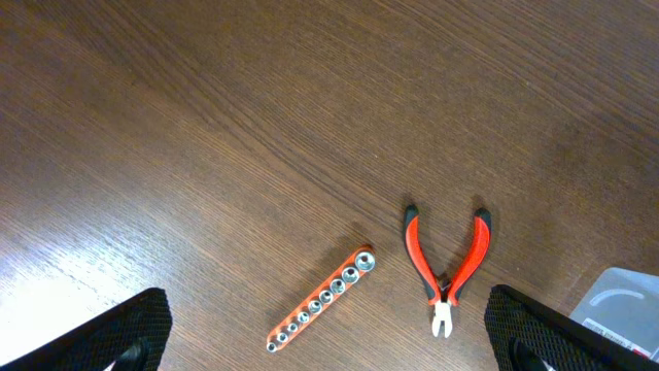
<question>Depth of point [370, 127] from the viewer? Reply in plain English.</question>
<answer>The distance from the camera to point [370, 127] comes out to 29.0 centimetres.</answer>
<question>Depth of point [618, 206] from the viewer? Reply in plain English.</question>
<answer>The distance from the camera to point [618, 206] comes out to 27.0 centimetres.</answer>
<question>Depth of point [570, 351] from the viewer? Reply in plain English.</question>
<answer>The distance from the camera to point [570, 351] comes out to 6.3 centimetres.</answer>
